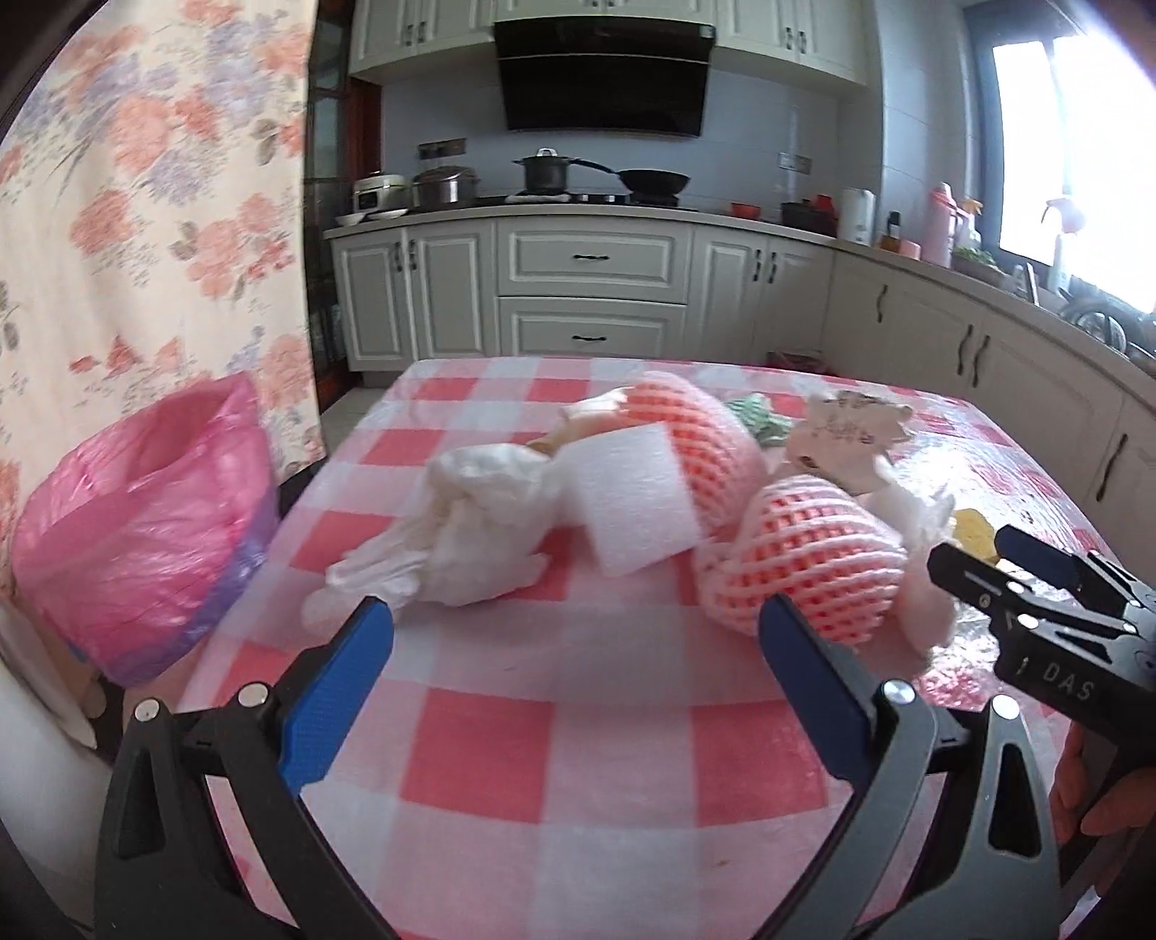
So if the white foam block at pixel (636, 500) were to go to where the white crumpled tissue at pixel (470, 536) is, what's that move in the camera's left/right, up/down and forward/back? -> left 7.4 cm / down 1.6 cm / back 0.0 cm
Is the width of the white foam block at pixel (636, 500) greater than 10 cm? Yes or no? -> no
